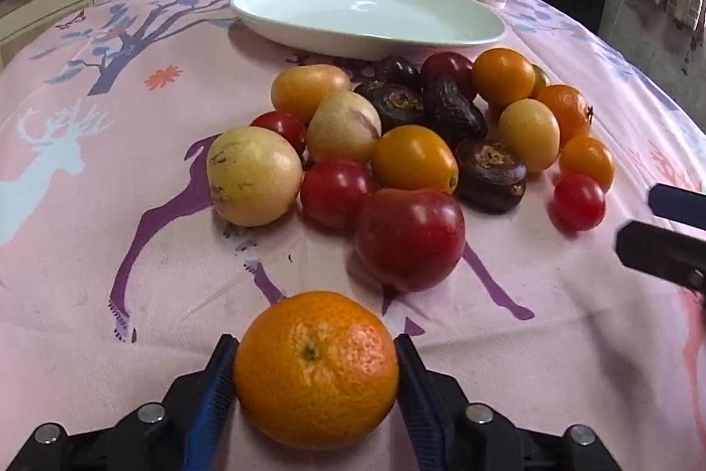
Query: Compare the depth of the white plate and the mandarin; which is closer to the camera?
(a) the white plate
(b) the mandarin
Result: b
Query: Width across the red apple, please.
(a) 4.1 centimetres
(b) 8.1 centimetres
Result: a
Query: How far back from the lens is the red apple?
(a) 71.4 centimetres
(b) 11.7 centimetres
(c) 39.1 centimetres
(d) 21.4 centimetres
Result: b
